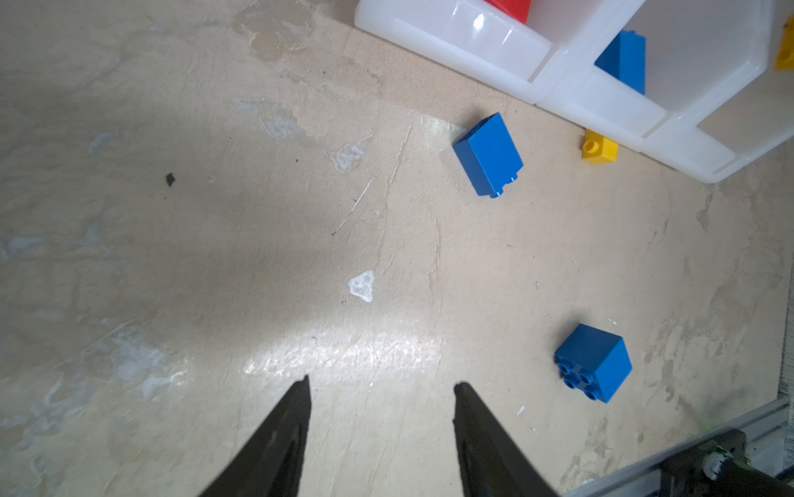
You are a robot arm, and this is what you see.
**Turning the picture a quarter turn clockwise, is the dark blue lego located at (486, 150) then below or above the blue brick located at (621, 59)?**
Above.

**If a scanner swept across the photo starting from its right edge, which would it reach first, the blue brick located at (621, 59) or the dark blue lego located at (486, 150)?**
The blue brick.

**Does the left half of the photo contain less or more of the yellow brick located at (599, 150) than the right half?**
Less.

